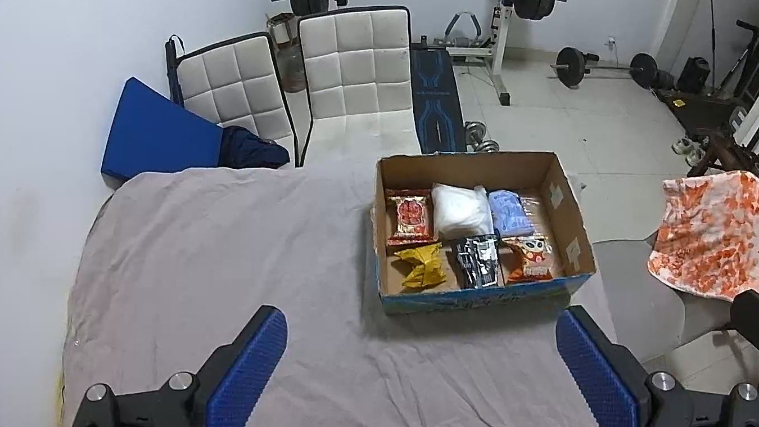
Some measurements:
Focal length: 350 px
To carry the orange packet seen at (531, 259) over to the red packet seen at (410, 216), should the arm head toward the left side of the frame?
Answer: yes
Slicing the image top to bottom at a point between the orange packet seen at (531, 259) and the red packet seen at (410, 216), would the orange packet seen at (531, 259) be in the right or left half?
Answer: right
To shove the blue packet seen at (509, 211) toward the middle of the image, which side of it do you press on, right or left?
Answer: right
